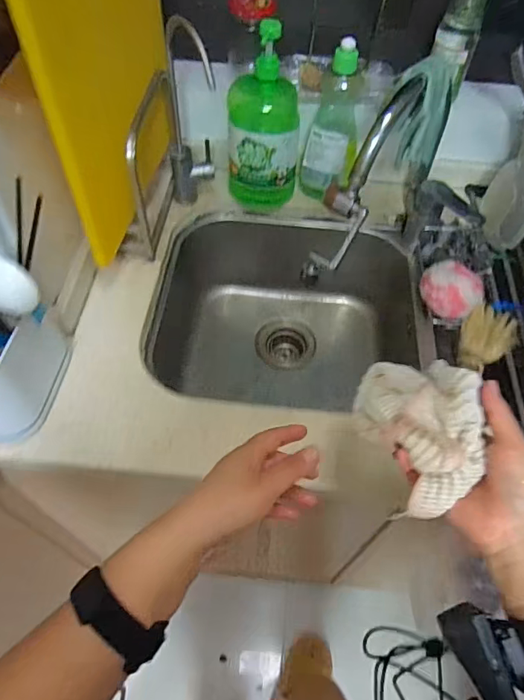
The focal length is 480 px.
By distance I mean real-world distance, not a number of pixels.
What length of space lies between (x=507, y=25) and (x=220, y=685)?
1.404 m

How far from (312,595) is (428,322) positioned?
32.51 inches

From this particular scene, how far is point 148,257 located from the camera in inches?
29.28

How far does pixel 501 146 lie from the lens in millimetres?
797

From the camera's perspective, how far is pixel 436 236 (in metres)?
0.789

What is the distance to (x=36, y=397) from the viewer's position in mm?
566

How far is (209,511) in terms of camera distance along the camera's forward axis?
0.338 meters

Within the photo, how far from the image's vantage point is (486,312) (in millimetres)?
692

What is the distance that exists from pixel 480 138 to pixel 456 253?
0.225 metres

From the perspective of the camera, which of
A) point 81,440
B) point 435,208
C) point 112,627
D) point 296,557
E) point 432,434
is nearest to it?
point 112,627

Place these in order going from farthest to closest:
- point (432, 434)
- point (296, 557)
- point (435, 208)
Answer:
point (296, 557)
point (435, 208)
point (432, 434)

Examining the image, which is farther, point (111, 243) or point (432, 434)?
point (111, 243)

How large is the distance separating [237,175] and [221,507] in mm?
593

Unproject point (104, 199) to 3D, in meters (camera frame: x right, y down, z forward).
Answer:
(-0.192, -0.183, 0.587)

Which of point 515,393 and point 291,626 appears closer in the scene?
point 515,393

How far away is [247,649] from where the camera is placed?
117.3 centimetres

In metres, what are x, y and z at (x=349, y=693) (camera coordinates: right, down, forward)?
(0.199, 0.783, 1.099)

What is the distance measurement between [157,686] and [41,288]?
936 millimetres

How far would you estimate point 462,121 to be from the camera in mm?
804

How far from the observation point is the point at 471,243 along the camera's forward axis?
28.57 inches

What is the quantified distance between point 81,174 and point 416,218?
51.1 centimetres

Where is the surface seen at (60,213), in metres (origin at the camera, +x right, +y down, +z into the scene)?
(-0.261, -0.176, 0.621)

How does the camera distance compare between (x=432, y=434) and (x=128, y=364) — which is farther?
(x=128, y=364)
